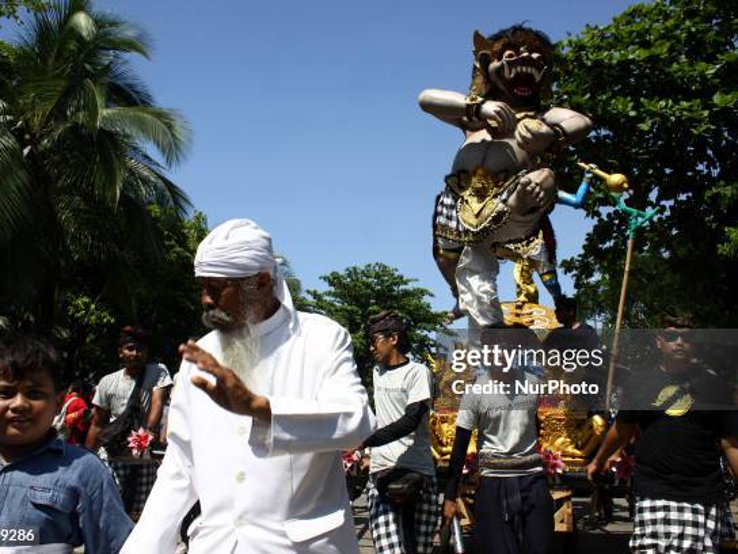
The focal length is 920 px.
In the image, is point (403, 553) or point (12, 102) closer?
point (403, 553)

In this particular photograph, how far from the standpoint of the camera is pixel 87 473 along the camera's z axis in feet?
9.71

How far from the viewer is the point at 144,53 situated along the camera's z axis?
20.0 metres

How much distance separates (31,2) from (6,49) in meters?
1.15

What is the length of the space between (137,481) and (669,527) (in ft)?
14.2

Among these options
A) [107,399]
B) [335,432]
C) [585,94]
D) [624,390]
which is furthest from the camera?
[585,94]

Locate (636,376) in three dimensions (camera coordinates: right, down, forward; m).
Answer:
(1.78, 0.66, 6.09)

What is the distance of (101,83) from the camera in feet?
62.0

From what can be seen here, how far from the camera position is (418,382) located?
602 centimetres

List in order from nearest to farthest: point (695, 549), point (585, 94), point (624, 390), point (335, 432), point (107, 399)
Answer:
1. point (335, 432)
2. point (695, 549)
3. point (624, 390)
4. point (107, 399)
5. point (585, 94)

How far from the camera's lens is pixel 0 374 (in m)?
2.95

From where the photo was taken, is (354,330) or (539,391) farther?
(354,330)

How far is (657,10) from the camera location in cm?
1769

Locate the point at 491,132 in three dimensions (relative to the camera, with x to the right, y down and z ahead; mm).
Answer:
(937, -1103, 6997)

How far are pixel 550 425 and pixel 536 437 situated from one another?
141cm

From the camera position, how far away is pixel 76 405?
868 cm

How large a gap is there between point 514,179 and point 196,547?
461 cm

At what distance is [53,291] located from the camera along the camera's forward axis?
19.6 metres

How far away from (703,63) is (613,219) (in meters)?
3.18

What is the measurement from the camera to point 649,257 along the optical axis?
24364mm

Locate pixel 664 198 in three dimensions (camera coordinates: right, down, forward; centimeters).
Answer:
(557, -147, 1735)

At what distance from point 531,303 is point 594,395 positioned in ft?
3.16
